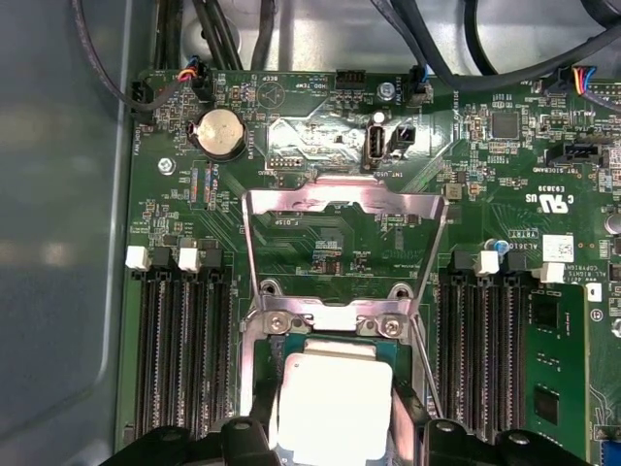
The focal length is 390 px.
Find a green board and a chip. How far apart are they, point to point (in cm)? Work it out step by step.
Green board: at (342, 254), depth ≈ 16.3 cm
Chip: at (506, 123), depth ≈ 16.5 cm
Offset in the image plane ≈ 9.1 cm
Depth offset = 16.5 − 16.3 = 0.2 cm
Distance = √(offset in the image plane² + depth offset²) = √(9.1² + 0.2²) = 9.1 cm
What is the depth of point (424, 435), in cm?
10.2
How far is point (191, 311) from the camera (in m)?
0.16
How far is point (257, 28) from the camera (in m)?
0.19
